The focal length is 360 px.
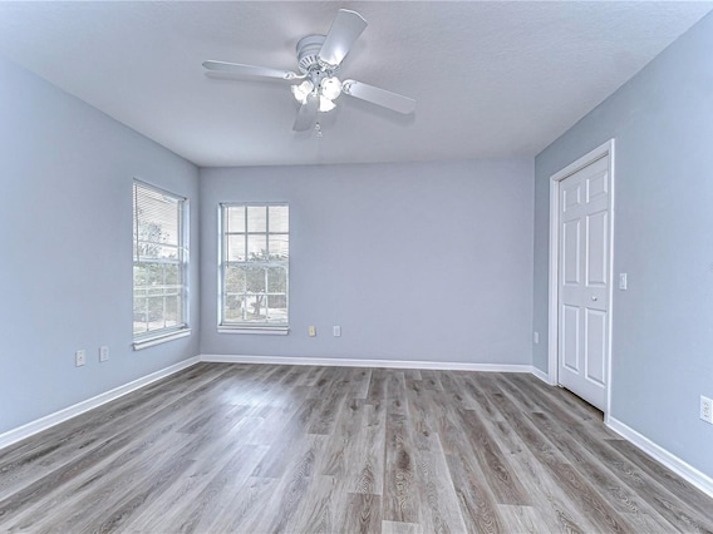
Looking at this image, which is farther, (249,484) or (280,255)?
(280,255)

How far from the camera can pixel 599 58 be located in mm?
2233

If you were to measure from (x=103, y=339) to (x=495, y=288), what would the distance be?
3965mm

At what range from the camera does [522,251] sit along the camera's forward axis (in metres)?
4.17

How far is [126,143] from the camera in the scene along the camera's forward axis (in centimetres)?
329

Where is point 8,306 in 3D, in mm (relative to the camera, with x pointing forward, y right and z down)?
(2256, -2216, 251)

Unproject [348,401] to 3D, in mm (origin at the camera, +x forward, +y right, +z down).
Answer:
(3095, -71, 1165)

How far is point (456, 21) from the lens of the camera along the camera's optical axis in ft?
6.22

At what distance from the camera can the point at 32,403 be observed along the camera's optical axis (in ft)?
7.91

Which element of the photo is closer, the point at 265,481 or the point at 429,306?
the point at 265,481

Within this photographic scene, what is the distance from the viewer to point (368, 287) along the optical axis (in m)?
4.36

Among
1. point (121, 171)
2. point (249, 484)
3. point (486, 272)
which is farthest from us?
point (486, 272)

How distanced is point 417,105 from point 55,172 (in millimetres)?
2751

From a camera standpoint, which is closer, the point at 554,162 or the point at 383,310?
the point at 554,162

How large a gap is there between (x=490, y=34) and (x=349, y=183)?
2.54 meters

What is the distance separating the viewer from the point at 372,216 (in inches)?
171

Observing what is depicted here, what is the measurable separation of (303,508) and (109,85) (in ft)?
9.91

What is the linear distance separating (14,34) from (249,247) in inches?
112

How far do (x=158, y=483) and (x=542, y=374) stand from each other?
359 centimetres

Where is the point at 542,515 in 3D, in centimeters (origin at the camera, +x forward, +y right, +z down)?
(164, 85, 113)

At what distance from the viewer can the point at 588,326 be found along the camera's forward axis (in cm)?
310

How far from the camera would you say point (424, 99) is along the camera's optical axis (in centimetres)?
275

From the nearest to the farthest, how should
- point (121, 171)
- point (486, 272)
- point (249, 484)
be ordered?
1. point (249, 484)
2. point (121, 171)
3. point (486, 272)
